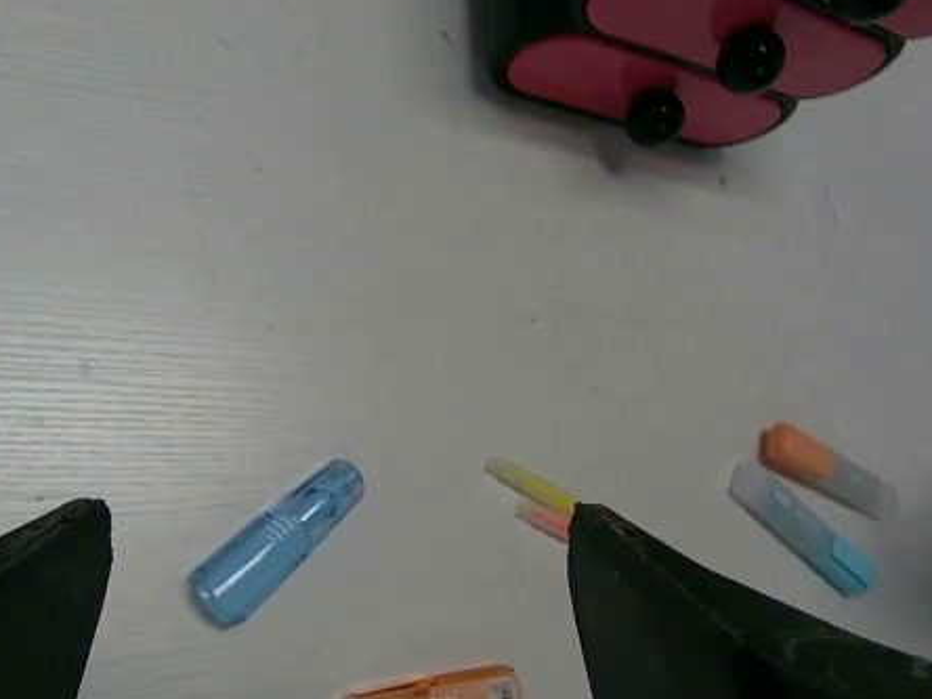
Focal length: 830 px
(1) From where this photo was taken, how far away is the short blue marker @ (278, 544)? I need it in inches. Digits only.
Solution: 12.9
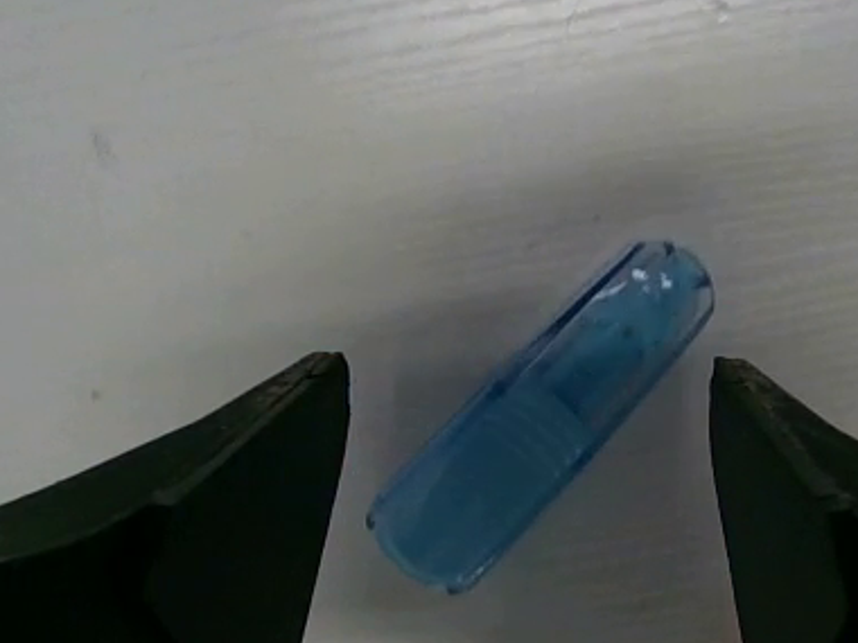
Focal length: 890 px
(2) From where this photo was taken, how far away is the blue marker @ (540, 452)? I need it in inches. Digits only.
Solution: 6.7
